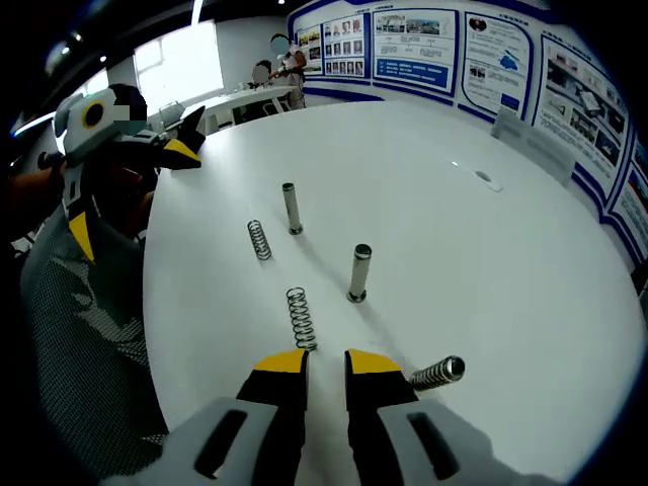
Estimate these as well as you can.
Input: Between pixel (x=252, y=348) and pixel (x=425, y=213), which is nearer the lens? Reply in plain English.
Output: Should be pixel (x=252, y=348).
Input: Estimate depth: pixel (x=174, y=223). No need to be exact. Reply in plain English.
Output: Estimated at 26 centimetres.
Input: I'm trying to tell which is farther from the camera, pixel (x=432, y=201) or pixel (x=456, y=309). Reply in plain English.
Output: Pixel (x=432, y=201), by depth.
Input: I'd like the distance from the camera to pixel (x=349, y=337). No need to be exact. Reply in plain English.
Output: It's about 16 centimetres away.
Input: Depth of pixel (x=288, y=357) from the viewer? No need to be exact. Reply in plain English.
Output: 9 centimetres, roughly.
